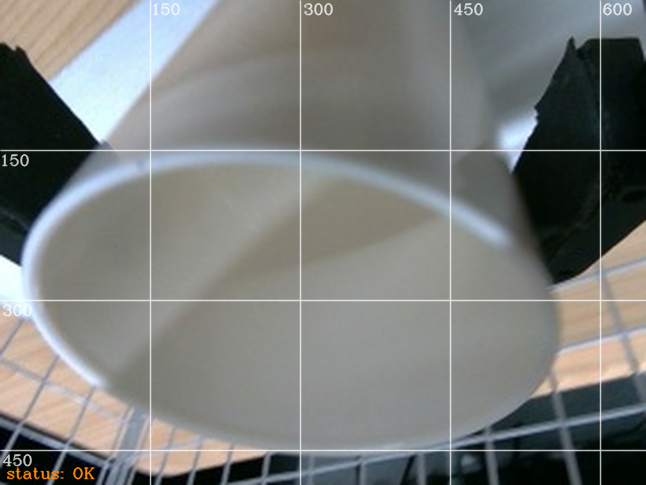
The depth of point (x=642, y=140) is 0.07 m.
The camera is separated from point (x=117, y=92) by 0.16 m.
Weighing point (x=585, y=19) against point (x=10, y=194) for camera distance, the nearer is point (x=10, y=194).
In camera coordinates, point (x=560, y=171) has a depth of 0.08 m.
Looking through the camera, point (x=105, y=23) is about 0.16 m away.
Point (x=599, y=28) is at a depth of 0.13 m.
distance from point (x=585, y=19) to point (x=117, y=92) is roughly 0.14 m
